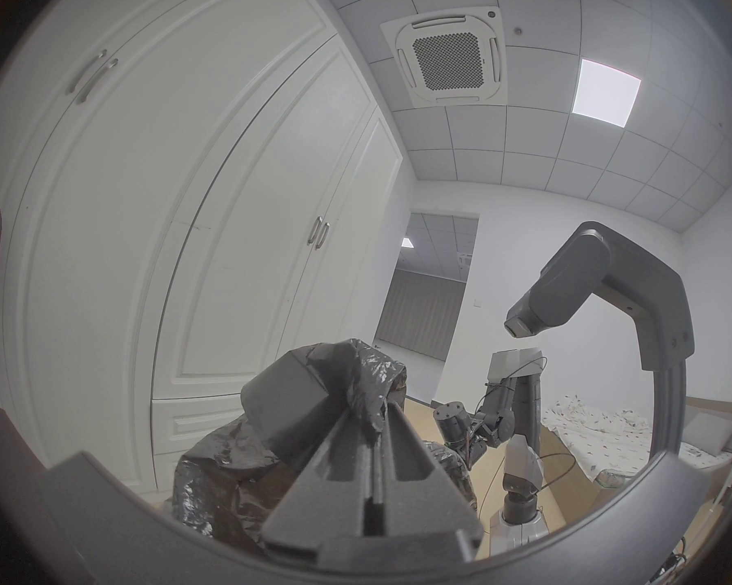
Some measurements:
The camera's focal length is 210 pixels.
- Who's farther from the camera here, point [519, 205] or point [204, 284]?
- Point [519, 205].
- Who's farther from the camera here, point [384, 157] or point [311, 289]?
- Point [384, 157].
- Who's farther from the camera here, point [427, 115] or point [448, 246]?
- Point [448, 246].
